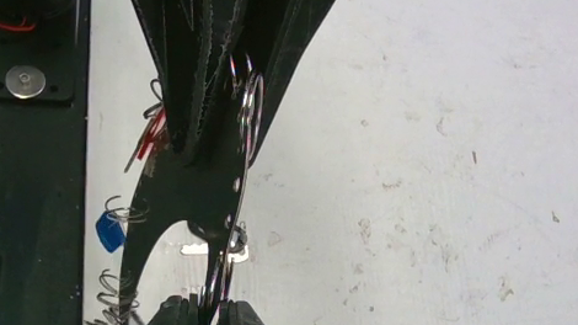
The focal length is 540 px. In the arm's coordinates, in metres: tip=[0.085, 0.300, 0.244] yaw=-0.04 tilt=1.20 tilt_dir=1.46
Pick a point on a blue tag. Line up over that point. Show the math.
Blue tag: at (107, 227)
Where the gripper would land: (206, 306)
Error right in the picture ≈ -0.034 m
Error up in the picture ≈ 0.103 m
Picture right, in the arm's axes = (cos(yaw), sin(yaw)) = (cos(-0.04), sin(-0.04)) = (0.999, -0.040)
Picture up, in the arm's axes = (-sin(yaw), cos(yaw)) = (0.040, 0.999)
Move = error right × picture right + error up × picture up = -0.034 × (0.999, -0.040) + 0.103 × (0.040, 0.999) = (-0.030, 0.104) m
New position = tip + move = (0.085, 0.300) + (-0.030, 0.104) = (0.055, 0.404) m
Length of the move = √((-0.030)² + 0.104²) = 0.108 m
Lined up before the move (within 0.02 m)? 0.108 ≥ 0.02, so no
